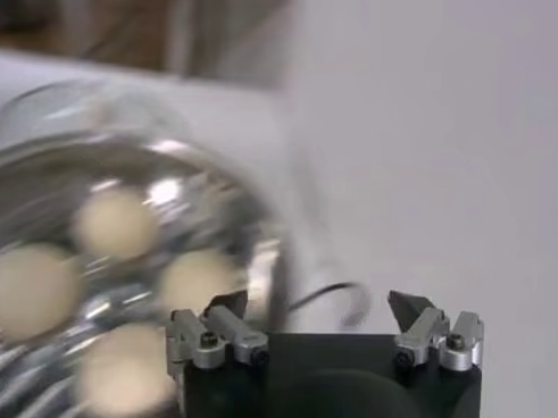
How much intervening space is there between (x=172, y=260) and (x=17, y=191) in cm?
15.2

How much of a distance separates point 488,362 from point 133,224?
0.36 meters

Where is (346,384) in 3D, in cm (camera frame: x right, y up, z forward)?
(2.3, -6.0, 12.6)

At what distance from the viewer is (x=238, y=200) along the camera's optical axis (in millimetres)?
382

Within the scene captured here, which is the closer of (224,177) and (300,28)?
(224,177)

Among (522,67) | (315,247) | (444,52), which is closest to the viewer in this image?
(522,67)

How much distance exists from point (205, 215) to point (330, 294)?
0.28 m

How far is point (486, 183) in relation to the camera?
341 millimetres

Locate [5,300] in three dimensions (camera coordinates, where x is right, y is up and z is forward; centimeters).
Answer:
(-22.3, -7.4, 31.4)

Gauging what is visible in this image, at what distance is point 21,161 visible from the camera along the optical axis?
34.3 centimetres

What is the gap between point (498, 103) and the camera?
1.092 feet

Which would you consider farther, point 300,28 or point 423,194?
point 300,28

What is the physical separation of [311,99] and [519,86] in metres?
0.45

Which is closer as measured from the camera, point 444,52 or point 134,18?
point 444,52

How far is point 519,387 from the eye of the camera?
0.989 feet

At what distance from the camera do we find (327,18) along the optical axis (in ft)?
2.20

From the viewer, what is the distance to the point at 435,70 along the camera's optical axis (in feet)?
1.35

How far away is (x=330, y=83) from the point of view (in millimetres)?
655

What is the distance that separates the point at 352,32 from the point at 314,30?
15.2cm

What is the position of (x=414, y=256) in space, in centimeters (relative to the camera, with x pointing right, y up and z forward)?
(16.2, -5.6, 43.5)

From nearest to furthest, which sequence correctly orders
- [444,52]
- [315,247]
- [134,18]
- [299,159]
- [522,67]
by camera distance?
1. [522,67]
2. [444,52]
3. [315,247]
4. [299,159]
5. [134,18]

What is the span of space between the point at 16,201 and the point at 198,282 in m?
0.18

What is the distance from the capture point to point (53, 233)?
382 millimetres
